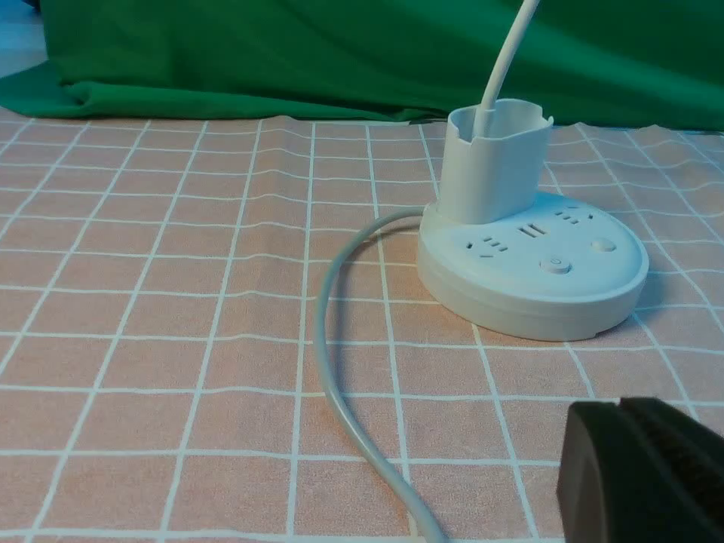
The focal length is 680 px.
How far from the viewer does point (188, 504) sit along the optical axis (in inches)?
10.37

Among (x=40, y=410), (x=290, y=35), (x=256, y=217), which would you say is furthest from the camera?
(x=290, y=35)

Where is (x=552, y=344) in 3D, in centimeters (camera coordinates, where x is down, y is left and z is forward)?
(3.8, -9.9, 35.4)

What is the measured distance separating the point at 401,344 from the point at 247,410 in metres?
0.088

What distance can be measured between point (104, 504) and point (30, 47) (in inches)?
25.28

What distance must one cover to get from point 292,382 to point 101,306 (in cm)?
12.0

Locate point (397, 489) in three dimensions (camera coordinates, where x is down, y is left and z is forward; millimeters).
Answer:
(87, -14, 270)

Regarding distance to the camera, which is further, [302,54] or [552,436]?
[302,54]

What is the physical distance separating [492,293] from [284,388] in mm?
116

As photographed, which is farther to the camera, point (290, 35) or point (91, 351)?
point (290, 35)

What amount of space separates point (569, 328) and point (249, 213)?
221mm

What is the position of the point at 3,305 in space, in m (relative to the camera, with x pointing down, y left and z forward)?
(0.018, 0.190, 0.363)

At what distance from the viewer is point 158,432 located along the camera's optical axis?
0.293 meters

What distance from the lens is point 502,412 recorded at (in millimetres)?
312

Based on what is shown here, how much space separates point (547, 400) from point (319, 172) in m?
0.266

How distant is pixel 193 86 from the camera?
1.972ft

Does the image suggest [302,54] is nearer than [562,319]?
No

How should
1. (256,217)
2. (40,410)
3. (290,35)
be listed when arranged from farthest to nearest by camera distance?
(290,35) > (256,217) > (40,410)

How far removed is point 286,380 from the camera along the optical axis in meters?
0.323

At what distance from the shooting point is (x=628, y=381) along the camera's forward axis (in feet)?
1.092

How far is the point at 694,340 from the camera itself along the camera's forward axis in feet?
1.182

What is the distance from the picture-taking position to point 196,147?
21.43 inches

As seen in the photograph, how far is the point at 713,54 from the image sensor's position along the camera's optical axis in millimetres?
560
